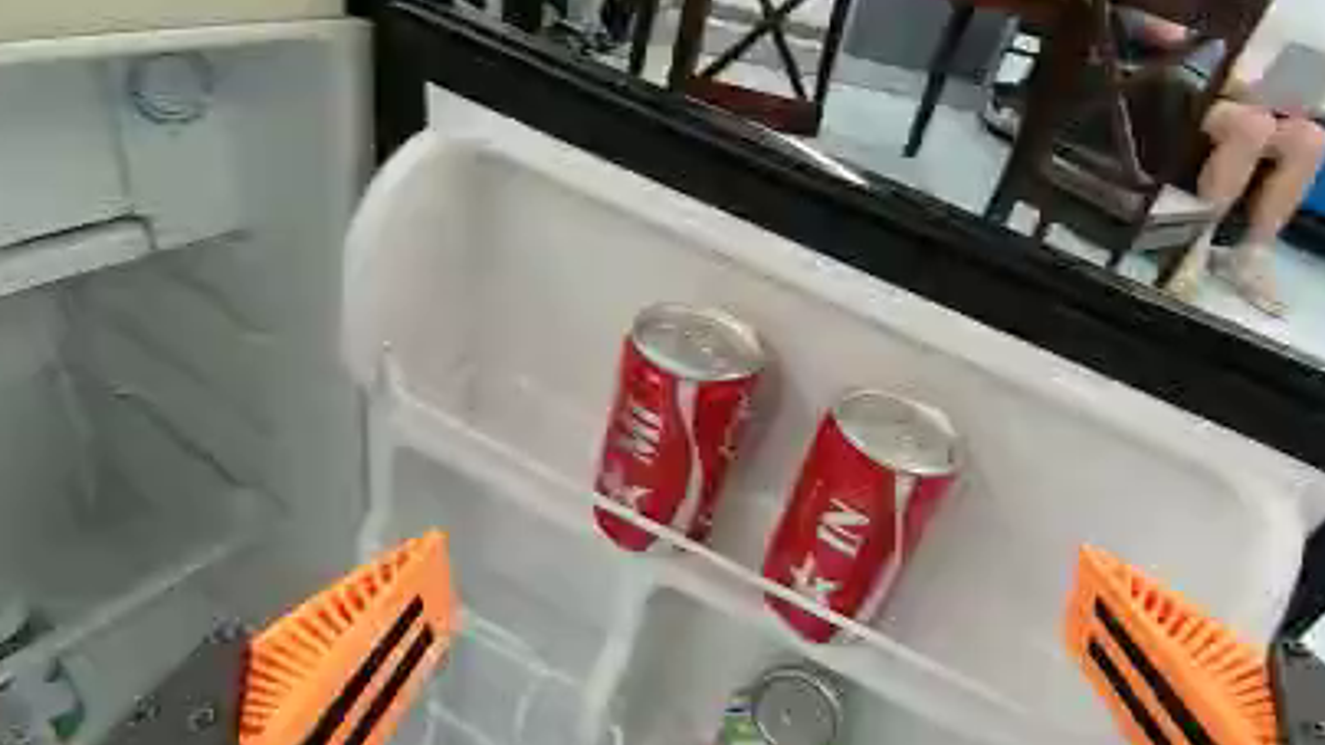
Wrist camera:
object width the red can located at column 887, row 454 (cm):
5.1
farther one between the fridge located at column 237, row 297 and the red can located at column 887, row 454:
fridge
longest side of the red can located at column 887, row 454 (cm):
8.8
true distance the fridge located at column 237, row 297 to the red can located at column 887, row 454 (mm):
415
